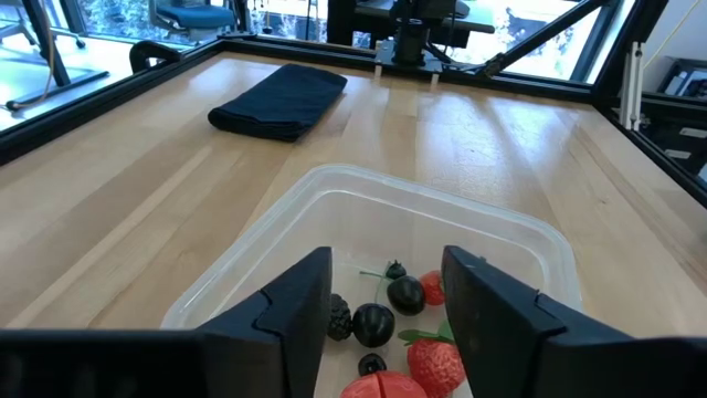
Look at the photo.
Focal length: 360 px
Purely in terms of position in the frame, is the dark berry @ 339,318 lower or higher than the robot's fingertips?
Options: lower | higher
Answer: lower
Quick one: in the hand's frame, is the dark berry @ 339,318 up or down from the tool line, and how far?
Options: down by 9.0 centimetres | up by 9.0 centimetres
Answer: down by 9.0 centimetres
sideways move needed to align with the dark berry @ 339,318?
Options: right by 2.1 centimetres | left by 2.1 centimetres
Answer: left by 2.1 centimetres
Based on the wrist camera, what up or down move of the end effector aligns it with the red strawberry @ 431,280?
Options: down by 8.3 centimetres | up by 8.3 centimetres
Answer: down by 8.3 centimetres
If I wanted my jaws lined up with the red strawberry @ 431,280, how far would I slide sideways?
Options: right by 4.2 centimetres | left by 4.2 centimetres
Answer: right by 4.2 centimetres
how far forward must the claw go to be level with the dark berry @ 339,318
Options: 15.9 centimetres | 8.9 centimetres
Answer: 8.9 centimetres
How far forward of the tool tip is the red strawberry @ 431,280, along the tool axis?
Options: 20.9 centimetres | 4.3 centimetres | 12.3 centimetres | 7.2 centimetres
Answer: 12.3 centimetres
